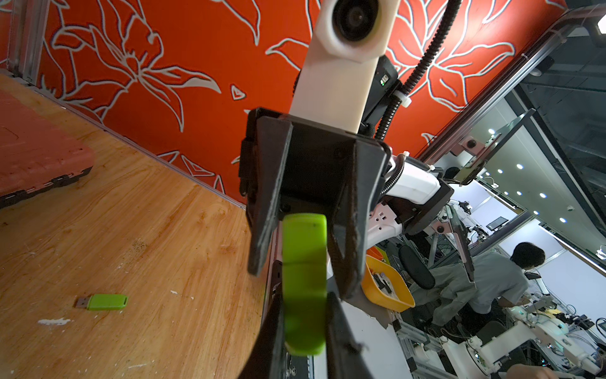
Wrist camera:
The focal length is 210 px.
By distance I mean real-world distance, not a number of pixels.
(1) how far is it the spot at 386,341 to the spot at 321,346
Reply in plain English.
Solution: Straight line: 73.5cm.
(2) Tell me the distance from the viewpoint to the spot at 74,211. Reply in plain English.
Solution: Looks like 37.3cm.
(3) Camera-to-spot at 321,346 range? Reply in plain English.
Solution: Approximately 8.4cm.
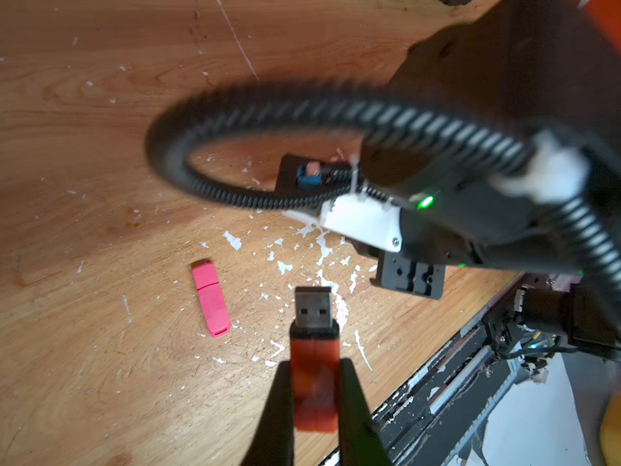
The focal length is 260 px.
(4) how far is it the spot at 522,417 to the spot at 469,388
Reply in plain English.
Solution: Straight line: 14.8cm.
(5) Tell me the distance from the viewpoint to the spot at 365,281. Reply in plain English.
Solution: Looks like 30.7cm.
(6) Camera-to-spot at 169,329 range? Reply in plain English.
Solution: Approximately 22.2cm.
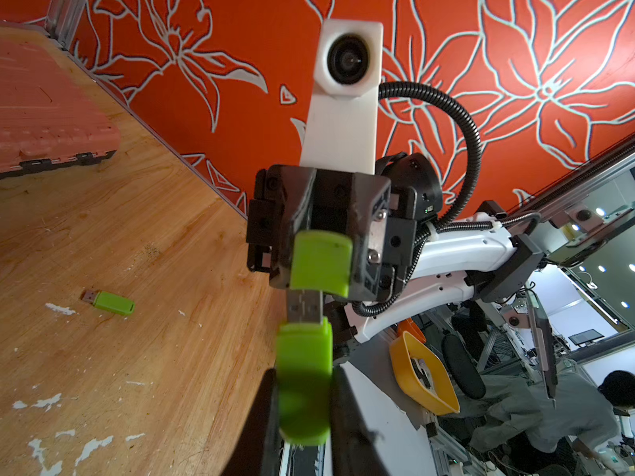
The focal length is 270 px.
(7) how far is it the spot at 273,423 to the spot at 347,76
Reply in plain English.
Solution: Straight line: 16.2cm.
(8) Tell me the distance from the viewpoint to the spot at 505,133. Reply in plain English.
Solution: Looks like 59.8cm.
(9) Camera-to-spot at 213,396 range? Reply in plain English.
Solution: Approximately 37.1cm.
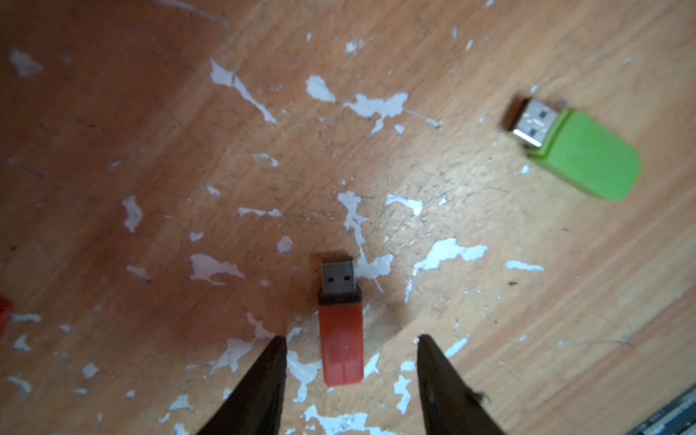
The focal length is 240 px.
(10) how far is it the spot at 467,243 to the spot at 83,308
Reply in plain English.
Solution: Straight line: 14.0cm.
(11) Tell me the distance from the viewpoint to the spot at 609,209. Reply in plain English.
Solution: Looks like 10.3cm.
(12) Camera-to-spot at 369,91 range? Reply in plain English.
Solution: Approximately 7.8cm.
